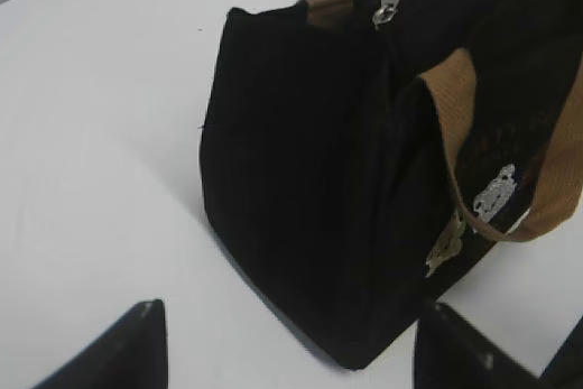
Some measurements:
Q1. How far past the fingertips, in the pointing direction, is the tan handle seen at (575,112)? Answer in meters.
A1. Estimated 0.145 meters.

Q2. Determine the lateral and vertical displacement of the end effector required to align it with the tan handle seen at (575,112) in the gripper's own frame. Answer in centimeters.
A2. Move the gripper 12.8 centimeters to the right and 2.1 centimeters up.

